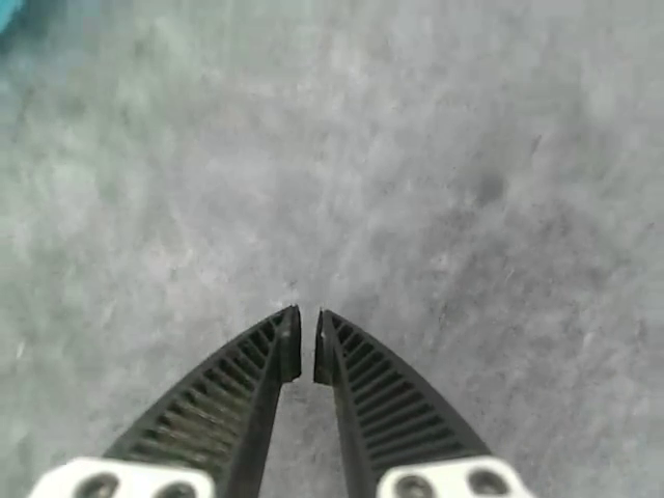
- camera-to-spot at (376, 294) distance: 14.2 centimeters.
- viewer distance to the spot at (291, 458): 13.2 centimeters.
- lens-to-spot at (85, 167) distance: 13.5 centimeters.
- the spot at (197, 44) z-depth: 14.6 centimeters.
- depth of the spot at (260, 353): 10.9 centimeters.
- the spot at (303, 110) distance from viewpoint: 14.7 centimeters.
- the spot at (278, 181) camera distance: 14.3 centimeters.
